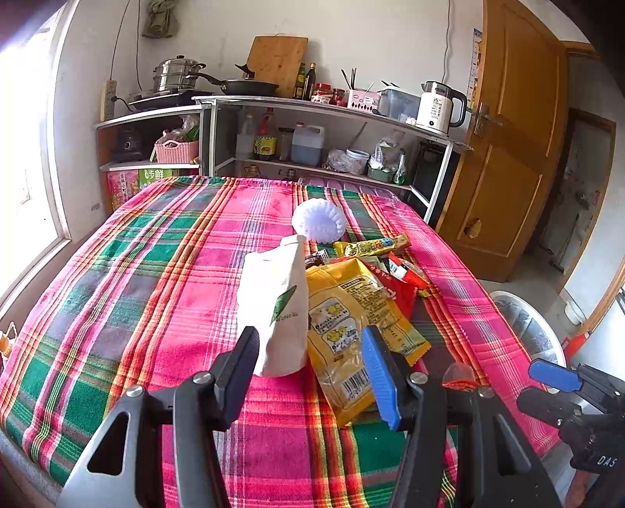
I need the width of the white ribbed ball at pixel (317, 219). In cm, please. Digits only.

6.8

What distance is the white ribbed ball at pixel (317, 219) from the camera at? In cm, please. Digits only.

29.2

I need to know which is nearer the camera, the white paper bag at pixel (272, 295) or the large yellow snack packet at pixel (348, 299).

white paper bag

